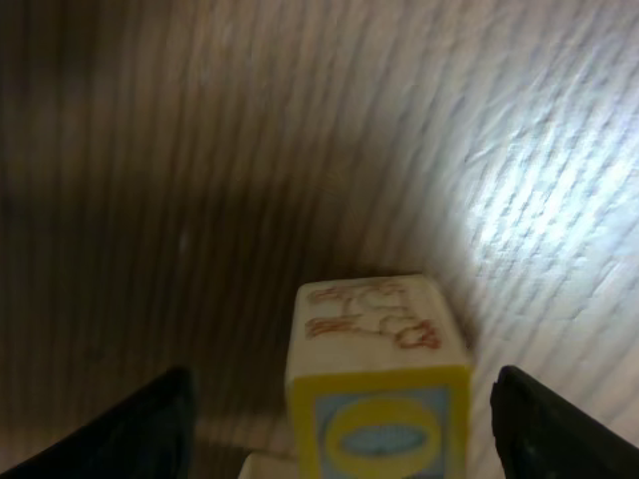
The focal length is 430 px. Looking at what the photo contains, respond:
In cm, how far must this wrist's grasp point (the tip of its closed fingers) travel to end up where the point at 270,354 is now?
1.8

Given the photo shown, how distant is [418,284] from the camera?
90 millimetres

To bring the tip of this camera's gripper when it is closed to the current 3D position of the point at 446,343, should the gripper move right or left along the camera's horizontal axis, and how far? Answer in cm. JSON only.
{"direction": "right", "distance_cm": 1.8}

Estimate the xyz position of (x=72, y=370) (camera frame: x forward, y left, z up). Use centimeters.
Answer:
(10.6, 5.9, -3.1)

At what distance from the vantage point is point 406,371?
6.9 centimetres

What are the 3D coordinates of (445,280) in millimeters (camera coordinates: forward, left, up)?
(94, -28, -9)

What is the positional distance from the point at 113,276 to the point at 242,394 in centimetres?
4.1

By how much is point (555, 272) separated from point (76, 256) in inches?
4.09

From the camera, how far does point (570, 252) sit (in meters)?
0.09

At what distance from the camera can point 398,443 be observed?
0.243 feet

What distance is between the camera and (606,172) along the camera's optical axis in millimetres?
84

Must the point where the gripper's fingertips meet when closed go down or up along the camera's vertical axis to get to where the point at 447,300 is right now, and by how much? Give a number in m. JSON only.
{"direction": "up", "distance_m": 0.020}

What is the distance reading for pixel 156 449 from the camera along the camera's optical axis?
82 mm

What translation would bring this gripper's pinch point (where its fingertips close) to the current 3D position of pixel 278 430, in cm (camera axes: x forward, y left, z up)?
(1.6, 1.4, -1.5)

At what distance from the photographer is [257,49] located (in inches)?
3.07

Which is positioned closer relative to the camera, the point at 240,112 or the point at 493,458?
the point at 240,112

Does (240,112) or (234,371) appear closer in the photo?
(240,112)

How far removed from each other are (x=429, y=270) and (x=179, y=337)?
0.06m

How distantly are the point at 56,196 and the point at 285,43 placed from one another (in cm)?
5.5

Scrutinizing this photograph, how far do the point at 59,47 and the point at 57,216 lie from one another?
0.03 m

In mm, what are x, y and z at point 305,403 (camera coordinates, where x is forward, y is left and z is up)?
(72, 2, -27)

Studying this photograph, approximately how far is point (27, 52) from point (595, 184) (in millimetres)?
111

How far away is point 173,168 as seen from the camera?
8.8 cm

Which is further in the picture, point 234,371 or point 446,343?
point 234,371

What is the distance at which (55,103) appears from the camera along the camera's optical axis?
3.25 inches
